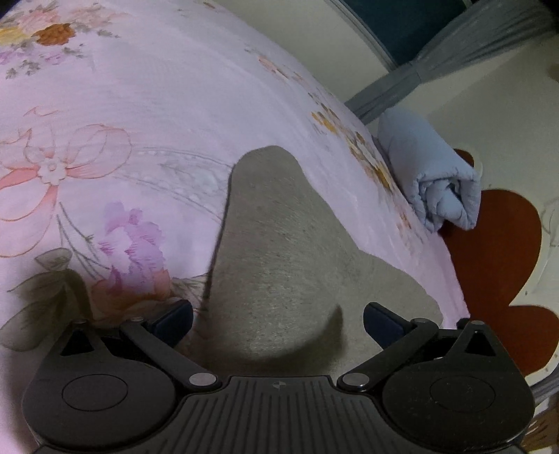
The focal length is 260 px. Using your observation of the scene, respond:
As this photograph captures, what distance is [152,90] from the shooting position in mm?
193

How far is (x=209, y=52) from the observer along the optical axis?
12.76 inches

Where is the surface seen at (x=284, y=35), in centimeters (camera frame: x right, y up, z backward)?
(2.8, 124.5, -120.8)

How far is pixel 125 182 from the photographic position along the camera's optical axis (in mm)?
130

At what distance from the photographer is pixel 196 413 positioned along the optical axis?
49mm

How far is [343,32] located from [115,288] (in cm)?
179.8

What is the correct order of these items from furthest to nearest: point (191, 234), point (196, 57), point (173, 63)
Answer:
point (196, 57)
point (173, 63)
point (191, 234)

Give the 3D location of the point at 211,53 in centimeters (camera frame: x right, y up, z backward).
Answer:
(-10.9, 30.6, -33.0)

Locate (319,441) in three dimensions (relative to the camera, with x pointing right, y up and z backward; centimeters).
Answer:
(0.8, -4.1, -4.3)

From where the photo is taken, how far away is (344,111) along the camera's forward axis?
1.01 m

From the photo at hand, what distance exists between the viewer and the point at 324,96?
2.659 feet

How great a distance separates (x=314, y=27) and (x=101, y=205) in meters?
1.70

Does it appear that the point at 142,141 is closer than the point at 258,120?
Yes

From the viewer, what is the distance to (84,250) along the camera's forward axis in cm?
9.6

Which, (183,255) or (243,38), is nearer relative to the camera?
(183,255)

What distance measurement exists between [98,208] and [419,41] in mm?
2088

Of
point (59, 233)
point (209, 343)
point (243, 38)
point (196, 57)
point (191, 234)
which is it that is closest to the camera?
point (59, 233)

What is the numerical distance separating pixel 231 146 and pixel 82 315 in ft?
0.64

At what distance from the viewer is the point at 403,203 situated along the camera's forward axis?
854 millimetres

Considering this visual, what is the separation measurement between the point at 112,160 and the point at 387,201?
2.082ft

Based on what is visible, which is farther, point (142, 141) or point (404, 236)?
point (404, 236)

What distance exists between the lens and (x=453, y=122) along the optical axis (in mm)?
1434

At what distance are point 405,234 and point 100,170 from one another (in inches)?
25.64
